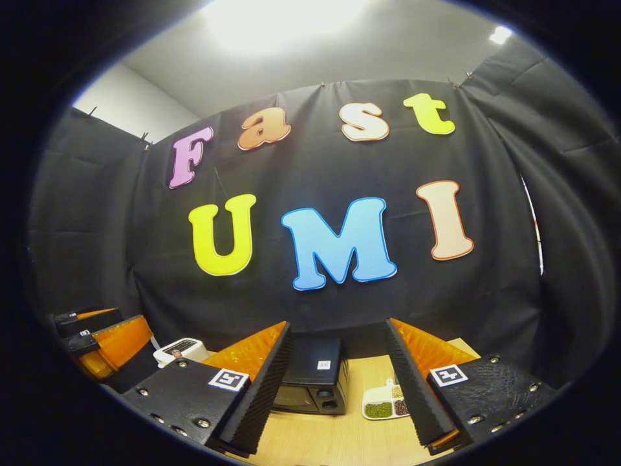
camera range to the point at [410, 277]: 0.612 m
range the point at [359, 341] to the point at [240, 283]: 0.491 m
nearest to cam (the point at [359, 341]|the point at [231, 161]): the point at [359, 341]
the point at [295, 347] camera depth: 0.518 m
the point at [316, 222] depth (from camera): 0.686 m
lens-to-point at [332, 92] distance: 0.771 m
